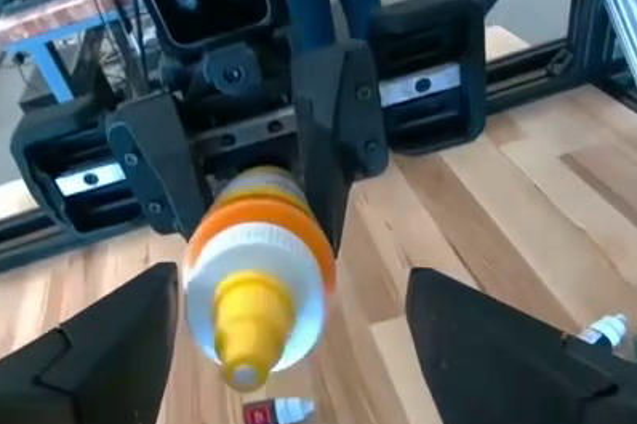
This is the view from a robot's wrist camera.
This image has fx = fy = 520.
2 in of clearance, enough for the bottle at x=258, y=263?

yes

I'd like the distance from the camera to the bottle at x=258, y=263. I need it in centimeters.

10.1

